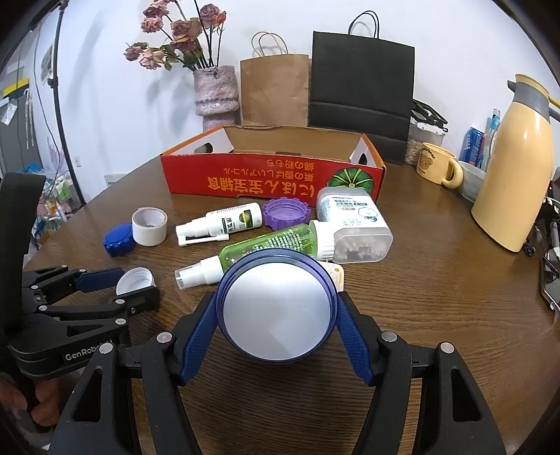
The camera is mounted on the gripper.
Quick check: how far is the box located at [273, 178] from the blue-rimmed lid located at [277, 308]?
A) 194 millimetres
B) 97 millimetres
A

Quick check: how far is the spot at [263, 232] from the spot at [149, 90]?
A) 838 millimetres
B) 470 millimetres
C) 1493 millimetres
A

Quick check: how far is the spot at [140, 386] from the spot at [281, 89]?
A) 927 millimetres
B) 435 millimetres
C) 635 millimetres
C

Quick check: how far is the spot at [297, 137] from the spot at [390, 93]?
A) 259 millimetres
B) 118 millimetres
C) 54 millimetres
A

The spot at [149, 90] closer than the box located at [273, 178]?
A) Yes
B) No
B

